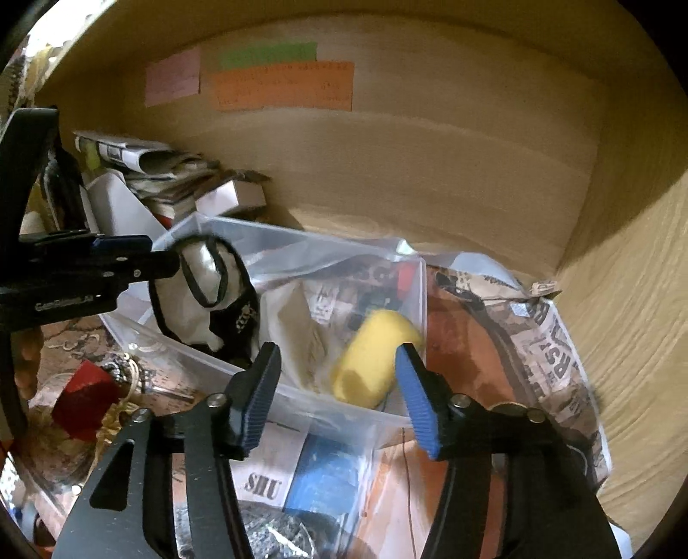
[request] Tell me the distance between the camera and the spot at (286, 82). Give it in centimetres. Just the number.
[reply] 25.3
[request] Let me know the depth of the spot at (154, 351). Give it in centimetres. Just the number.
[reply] 16.0
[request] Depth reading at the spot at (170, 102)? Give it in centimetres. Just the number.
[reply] 29.3
